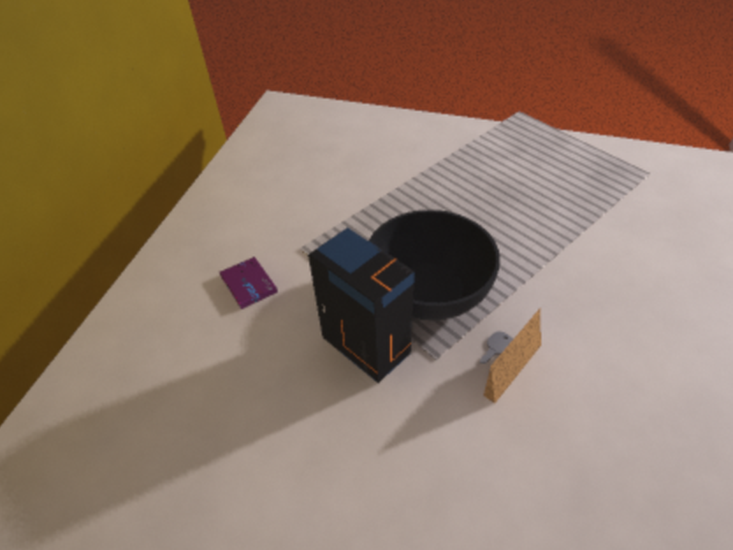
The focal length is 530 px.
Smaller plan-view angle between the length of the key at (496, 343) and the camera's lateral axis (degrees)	43
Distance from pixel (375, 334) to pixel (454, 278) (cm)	16.2
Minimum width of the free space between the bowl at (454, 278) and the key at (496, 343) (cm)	3.3
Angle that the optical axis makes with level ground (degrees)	47
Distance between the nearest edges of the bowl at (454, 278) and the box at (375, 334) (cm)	0.7
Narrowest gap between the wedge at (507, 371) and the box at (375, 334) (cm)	7.8
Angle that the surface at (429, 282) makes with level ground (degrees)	0
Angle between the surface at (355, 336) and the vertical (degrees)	0
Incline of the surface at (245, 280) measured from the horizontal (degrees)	0
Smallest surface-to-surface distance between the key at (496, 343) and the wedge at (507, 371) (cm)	0.6
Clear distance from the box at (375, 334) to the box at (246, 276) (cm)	7.8
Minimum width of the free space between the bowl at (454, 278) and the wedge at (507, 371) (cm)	4.7
